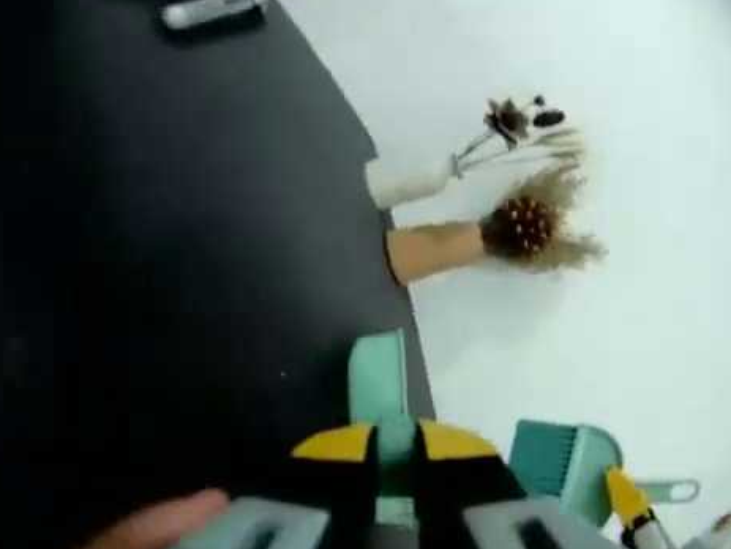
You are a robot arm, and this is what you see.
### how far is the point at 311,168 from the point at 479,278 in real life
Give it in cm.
44.4 centimetres

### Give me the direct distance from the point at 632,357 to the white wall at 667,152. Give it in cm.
47.6 centimetres

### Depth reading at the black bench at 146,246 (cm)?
8.6 centimetres

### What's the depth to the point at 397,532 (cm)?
22.4 centimetres

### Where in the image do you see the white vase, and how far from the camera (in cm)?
409,180, 45.7 centimetres

